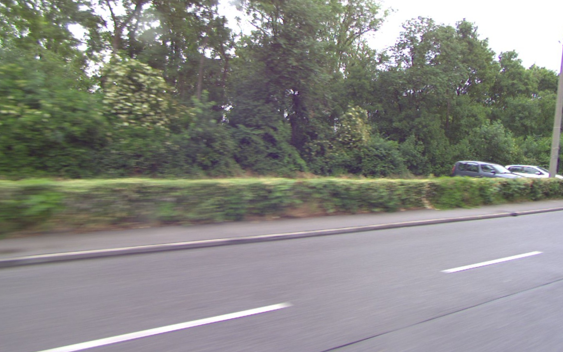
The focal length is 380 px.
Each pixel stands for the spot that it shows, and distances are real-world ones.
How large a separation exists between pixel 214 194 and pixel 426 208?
7.33m

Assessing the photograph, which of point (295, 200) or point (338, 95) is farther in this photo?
point (338, 95)

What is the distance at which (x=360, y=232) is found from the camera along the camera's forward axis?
29.2 feet

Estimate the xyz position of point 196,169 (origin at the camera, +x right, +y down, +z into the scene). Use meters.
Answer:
(-4.91, -0.33, 21.89)

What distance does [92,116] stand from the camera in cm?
1744

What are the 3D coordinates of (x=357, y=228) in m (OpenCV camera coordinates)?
(1.80, 1.20, 9.26)

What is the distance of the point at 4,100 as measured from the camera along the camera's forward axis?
1659 centimetres

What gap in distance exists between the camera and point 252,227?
8.51 m

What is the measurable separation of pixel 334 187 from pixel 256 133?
47.9ft

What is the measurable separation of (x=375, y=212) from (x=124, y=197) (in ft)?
23.2

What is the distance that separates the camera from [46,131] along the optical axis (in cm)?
1687

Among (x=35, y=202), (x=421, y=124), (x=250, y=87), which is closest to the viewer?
(x=35, y=202)

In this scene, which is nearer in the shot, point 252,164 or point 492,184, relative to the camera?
point 492,184

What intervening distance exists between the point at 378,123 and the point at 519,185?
19.0 m

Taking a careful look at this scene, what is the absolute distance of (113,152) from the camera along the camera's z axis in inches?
743

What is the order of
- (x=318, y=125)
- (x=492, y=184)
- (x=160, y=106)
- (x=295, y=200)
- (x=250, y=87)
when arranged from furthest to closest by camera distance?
1. (x=318, y=125)
2. (x=250, y=87)
3. (x=160, y=106)
4. (x=492, y=184)
5. (x=295, y=200)

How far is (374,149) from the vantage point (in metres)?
30.7

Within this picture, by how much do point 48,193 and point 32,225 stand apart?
2.10ft

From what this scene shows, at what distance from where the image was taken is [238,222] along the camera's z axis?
29.7 feet

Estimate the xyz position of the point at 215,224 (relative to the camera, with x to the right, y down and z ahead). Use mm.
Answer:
(-1471, 1045, 8477)

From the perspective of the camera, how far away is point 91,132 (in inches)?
711

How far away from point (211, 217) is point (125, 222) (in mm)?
1891
